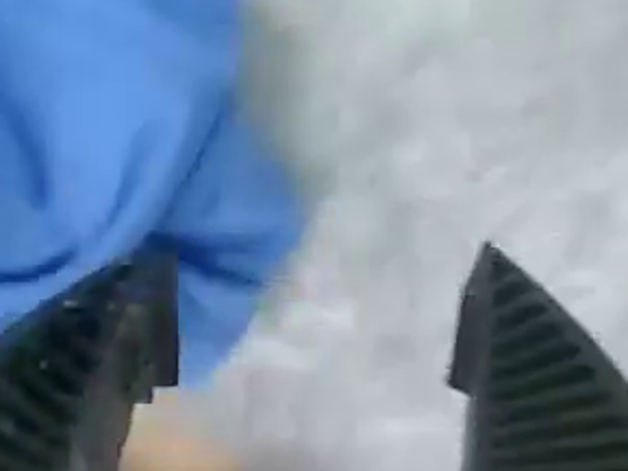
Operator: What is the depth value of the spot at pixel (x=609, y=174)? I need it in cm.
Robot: 19.1 cm
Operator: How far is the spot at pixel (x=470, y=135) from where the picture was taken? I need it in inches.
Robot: 7.3 in
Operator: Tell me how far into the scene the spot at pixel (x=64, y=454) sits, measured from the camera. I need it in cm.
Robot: 9.7 cm
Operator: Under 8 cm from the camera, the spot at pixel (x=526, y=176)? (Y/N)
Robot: N
